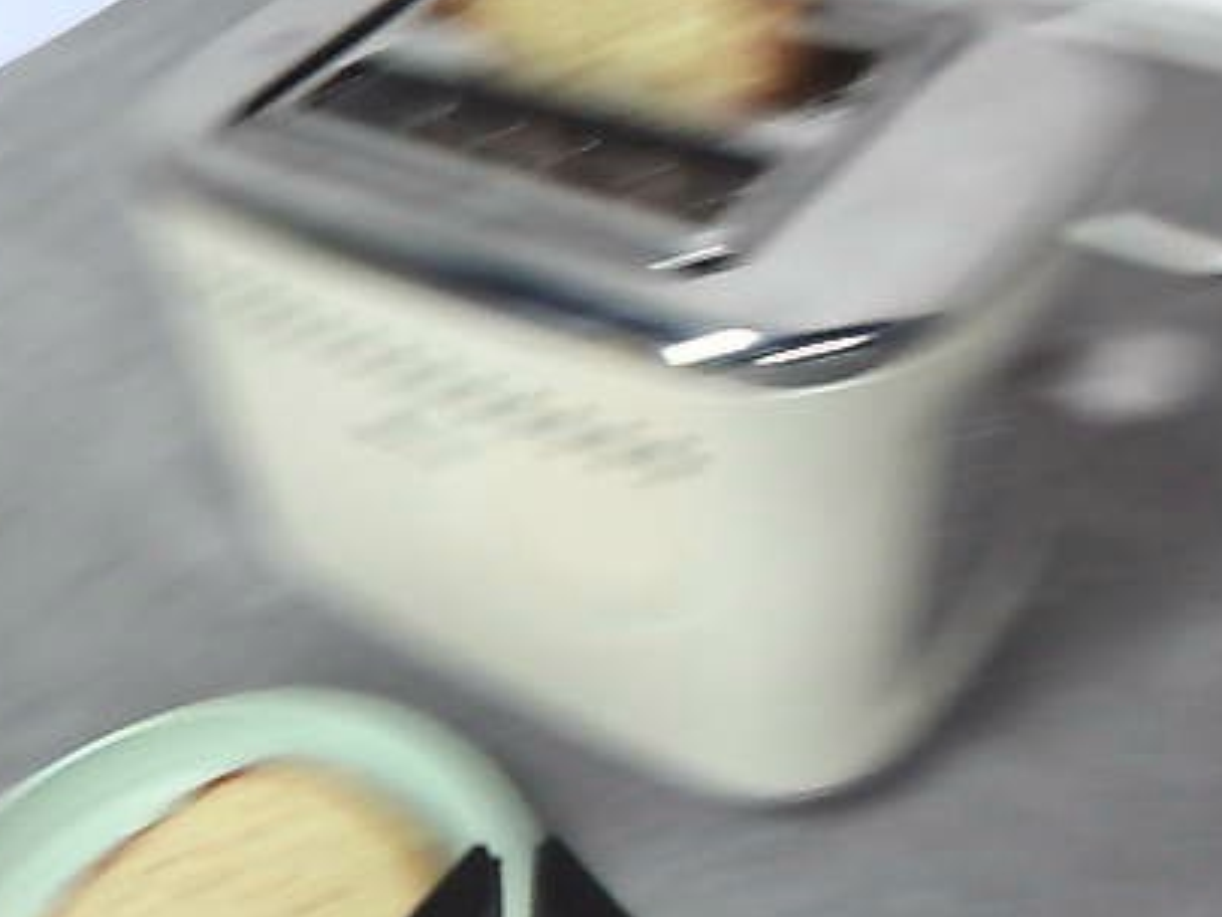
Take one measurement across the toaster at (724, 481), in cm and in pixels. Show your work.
Real size ≈ 19.1 cm
Edge pixels: (684, 783), (773, 114)
Size in pixels = √((773 - 684)² + (783 - 114)²) = 675 px
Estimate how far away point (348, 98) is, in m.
0.367
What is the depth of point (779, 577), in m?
0.321
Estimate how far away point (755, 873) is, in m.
0.398
